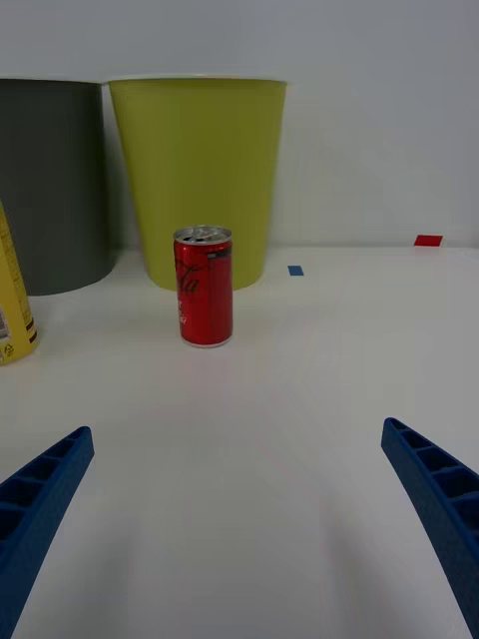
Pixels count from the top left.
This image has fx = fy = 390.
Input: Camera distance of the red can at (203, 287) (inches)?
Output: approximately 13.4 in
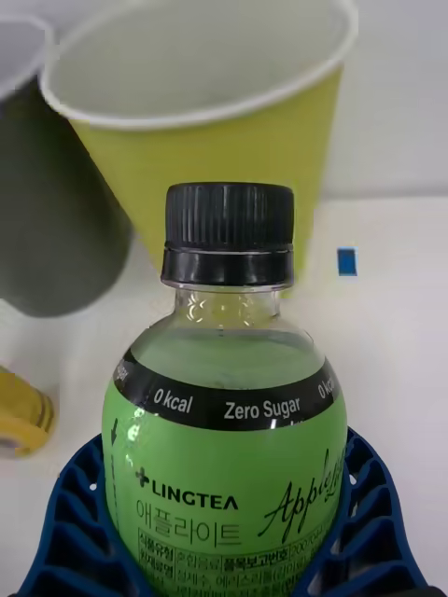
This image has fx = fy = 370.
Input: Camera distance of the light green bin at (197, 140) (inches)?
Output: approximately 7.5 in
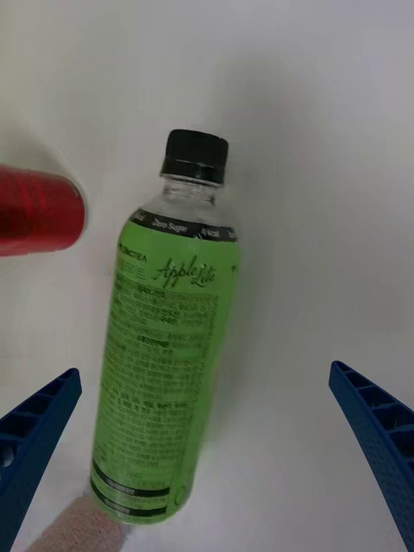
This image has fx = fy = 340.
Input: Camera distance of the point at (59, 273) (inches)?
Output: approximately 9.8 in
